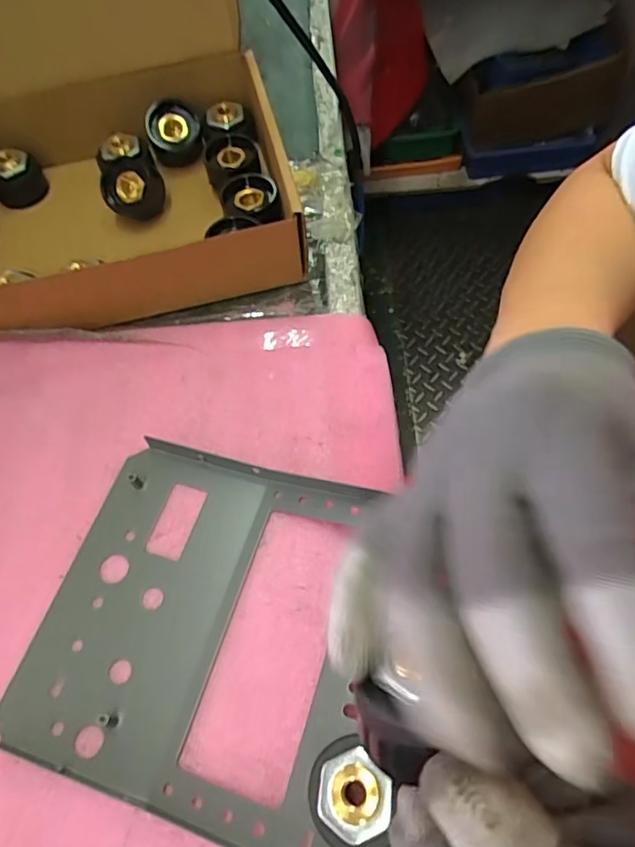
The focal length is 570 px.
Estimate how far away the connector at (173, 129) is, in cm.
43.2
